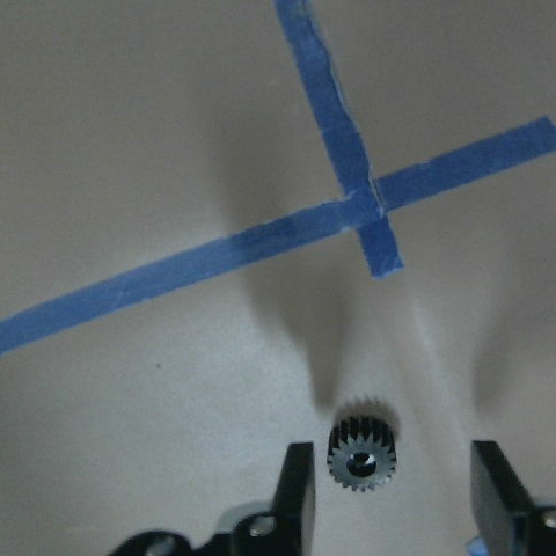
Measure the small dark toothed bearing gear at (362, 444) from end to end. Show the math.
True size ~ 2.2 cm
Edges: (362, 416), (362, 490)
Size in the image = 490 - 416 = 74 px
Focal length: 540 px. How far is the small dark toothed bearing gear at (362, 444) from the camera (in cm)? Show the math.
Distance = focal length * true size / size in the image = 540 * 2.2 / 74 = 16.1 cm
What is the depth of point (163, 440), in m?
0.176
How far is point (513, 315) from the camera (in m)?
0.164
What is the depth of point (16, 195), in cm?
15.1
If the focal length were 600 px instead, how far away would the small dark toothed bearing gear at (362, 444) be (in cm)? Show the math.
Distance = focal length * true size / size in the image = 600 * 2.2 / 74 = 17.8 cm
